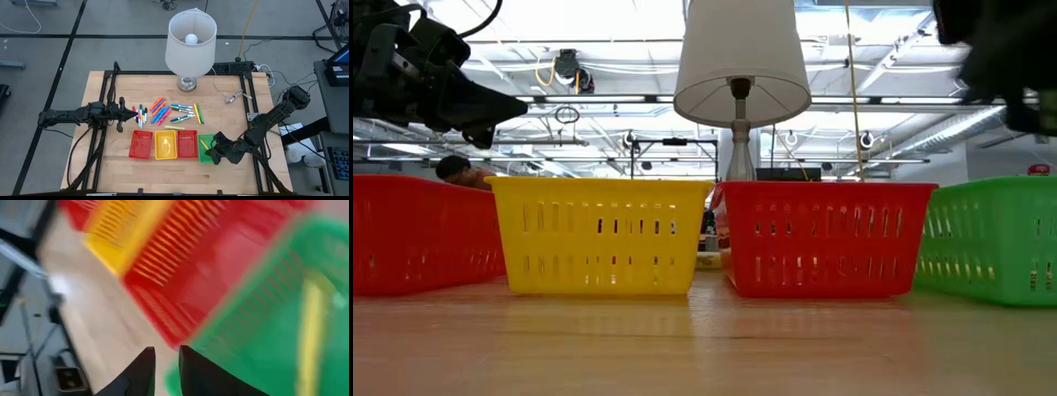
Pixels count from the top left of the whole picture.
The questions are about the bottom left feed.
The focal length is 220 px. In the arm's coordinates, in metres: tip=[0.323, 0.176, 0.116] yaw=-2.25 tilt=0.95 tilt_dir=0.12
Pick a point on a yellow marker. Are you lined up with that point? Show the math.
Yellow marker: at (311, 332)
Where the gripper would land if it went straight down: (247, 360)
Offset right in the image ≈ 0.048 m
Offset up in the image ≈ 0.019 m
Image right, in the arm's axes = (cos(yaw), sin(yaw)) = (cos(-2.25), sin(-2.25)) = (-0.628, -0.778)
Image up, in the arm's axes = (-sin(yaw), cos(yaw)) = (0.778, -0.628)
Move = offset right × image right + offset up × image up = 0.048 × (-0.628, -0.778) + 0.019 × (0.778, -0.628) = (-0.015, -0.049) m
Goal = tip + move = (0.323, 0.176) + (-0.015, -0.049) = (0.308, 0.127) m
Length of the move = √((-0.015)² + (-0.049)²) = 0.051 m
Lined up (within 0.02 m)? 0.051 ≥ 0.02, so no
